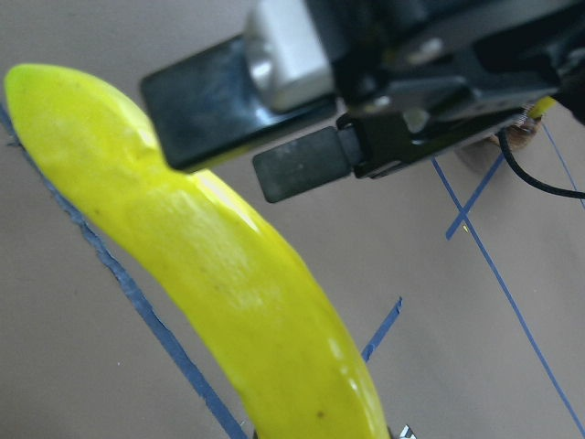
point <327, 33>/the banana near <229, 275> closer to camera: point <327, 33>
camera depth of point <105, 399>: 25.3 centimeters
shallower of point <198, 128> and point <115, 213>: point <198, 128>
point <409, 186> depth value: 49.2 centimeters
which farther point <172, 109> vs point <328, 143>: point <328, 143>
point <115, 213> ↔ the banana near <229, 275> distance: 4.0 centimeters
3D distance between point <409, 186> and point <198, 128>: 42.1 centimeters
